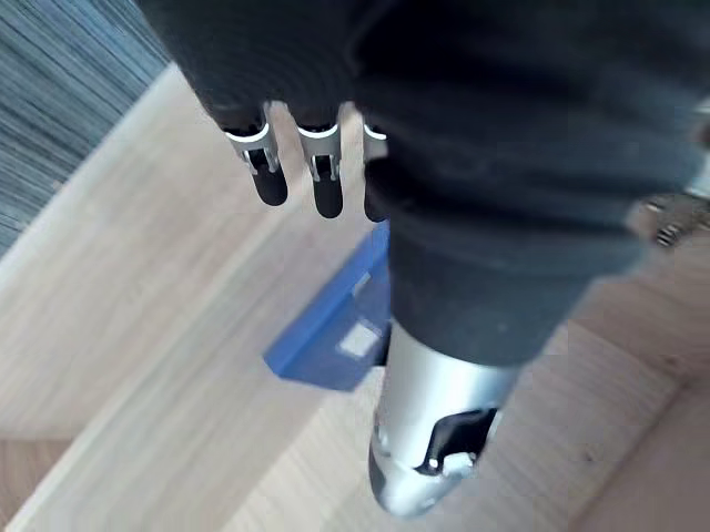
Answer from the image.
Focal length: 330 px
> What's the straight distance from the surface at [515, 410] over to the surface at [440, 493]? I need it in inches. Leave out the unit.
17.5
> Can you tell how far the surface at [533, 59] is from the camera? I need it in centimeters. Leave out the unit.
4.9
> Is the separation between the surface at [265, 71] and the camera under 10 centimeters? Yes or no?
yes
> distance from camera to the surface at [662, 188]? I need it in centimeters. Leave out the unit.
6.0
